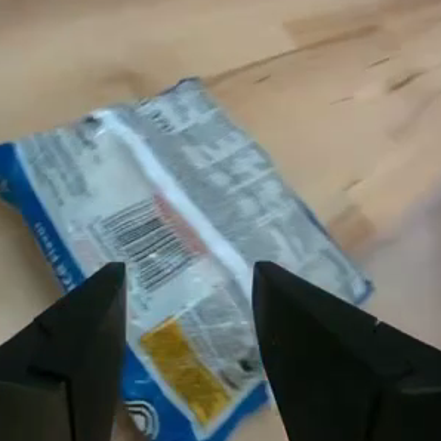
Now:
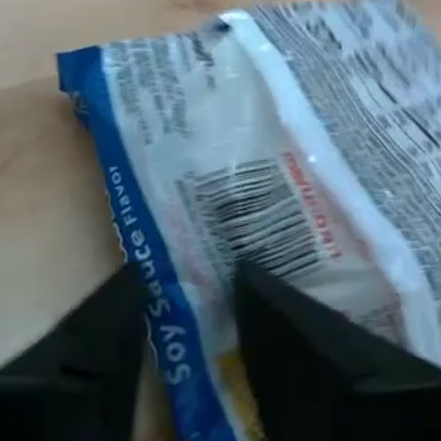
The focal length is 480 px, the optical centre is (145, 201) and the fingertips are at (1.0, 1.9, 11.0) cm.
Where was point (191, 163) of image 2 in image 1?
[94, 212]
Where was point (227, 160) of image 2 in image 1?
[118, 207]
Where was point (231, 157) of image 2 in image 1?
[120, 205]
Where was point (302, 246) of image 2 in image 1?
[177, 254]
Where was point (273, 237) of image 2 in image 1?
[158, 251]
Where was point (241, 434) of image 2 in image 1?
[163, 384]
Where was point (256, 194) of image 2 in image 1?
[140, 225]
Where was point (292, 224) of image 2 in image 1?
[168, 241]
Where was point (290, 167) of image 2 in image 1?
[159, 206]
